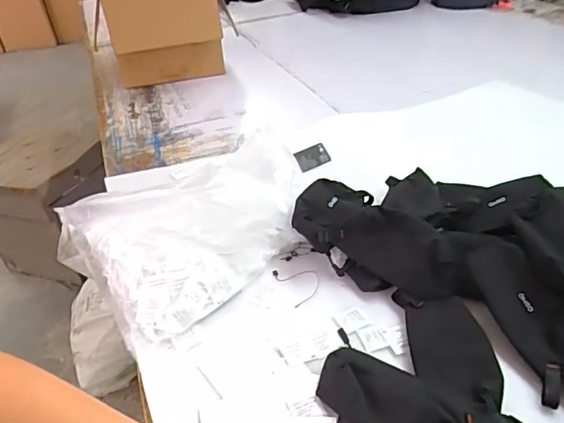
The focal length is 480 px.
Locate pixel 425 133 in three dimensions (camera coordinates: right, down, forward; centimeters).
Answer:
(40.0, -21.9, 132.8)

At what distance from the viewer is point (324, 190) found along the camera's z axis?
2.726 ft

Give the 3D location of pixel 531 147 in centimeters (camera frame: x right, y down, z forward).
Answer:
(73.1, -18.7, 139.5)

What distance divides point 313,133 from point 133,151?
1.480ft

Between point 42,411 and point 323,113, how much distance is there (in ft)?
3.489

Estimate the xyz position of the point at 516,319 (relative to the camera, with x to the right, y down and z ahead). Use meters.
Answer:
(0.315, 0.146, 0.639)

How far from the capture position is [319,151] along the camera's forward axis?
107.2cm

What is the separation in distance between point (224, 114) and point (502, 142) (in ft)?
2.657

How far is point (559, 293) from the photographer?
0.621 metres

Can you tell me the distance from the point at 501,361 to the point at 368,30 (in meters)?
2.157

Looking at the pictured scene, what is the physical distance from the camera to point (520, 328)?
63.1 cm

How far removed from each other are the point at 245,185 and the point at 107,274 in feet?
0.864

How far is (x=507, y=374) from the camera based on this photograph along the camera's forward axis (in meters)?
0.592

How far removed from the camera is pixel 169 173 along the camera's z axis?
3.442ft

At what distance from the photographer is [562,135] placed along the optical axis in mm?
1412

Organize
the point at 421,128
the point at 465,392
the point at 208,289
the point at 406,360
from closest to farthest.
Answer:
the point at 465,392, the point at 406,360, the point at 208,289, the point at 421,128

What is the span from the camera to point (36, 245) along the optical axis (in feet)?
5.960

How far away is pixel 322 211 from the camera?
79.8 cm

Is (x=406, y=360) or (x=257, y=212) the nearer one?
(x=406, y=360)

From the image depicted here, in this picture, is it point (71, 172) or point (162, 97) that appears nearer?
point (162, 97)

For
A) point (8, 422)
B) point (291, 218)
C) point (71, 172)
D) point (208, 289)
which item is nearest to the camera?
point (8, 422)

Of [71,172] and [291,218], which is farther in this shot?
[71,172]

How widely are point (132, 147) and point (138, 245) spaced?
20.62 inches
